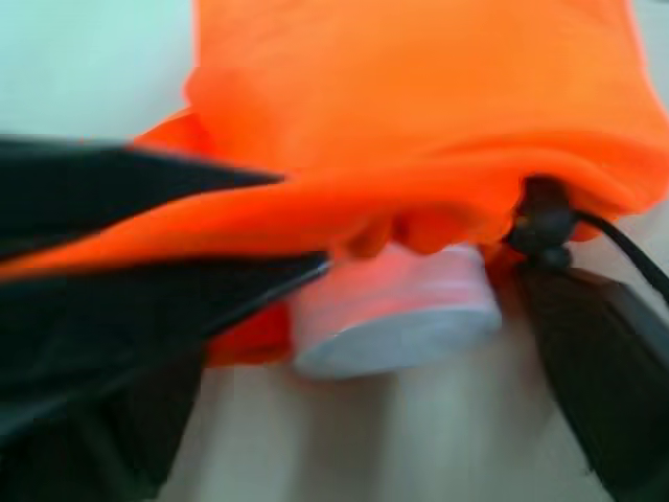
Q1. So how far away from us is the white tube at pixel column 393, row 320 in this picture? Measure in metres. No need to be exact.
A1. The white tube at pixel column 393, row 320 sits about 0.07 metres away.

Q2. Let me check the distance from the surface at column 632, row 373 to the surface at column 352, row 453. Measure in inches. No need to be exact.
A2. Close to 2 inches.

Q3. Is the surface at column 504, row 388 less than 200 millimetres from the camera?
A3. Yep

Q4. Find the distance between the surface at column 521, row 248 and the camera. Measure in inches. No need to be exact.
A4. About 3 inches from the camera.

